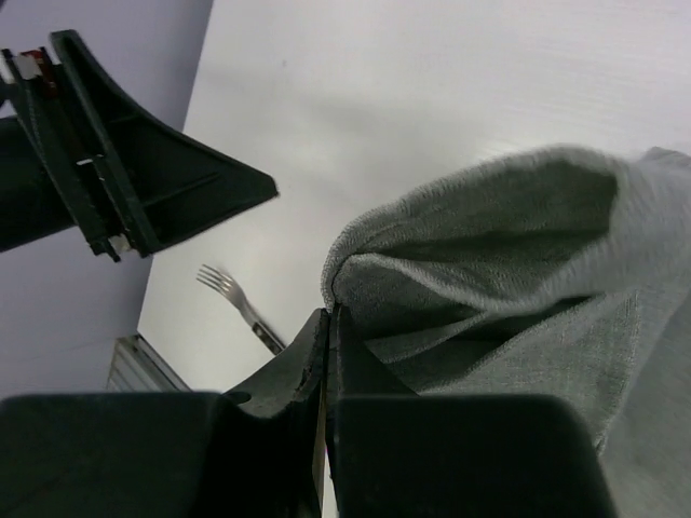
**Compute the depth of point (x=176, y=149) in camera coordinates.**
203 millimetres

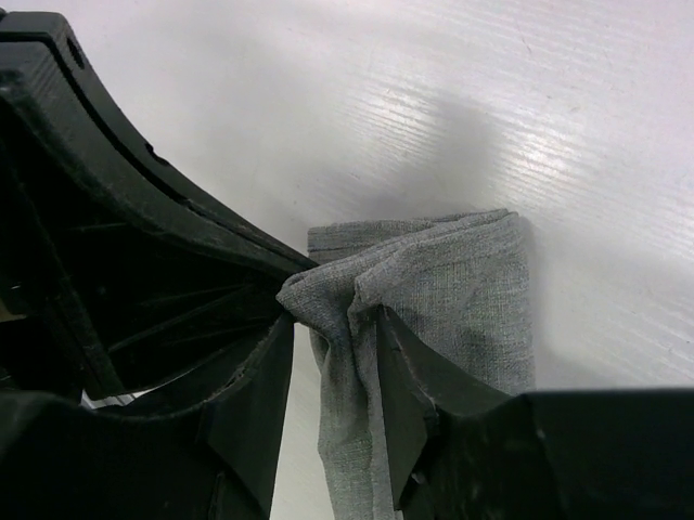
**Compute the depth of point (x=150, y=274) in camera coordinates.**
126 millimetres

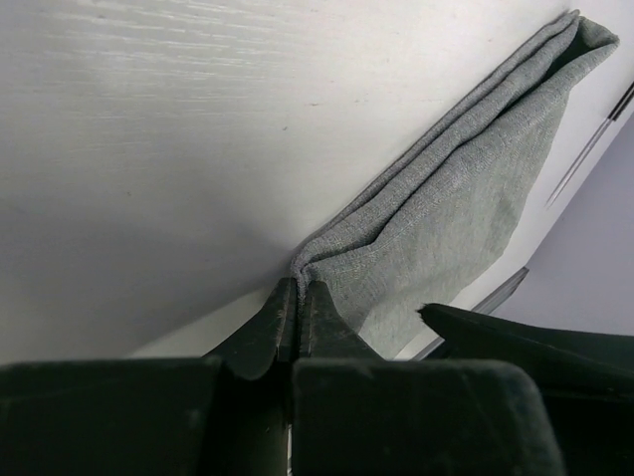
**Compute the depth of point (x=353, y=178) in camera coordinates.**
148 millimetres

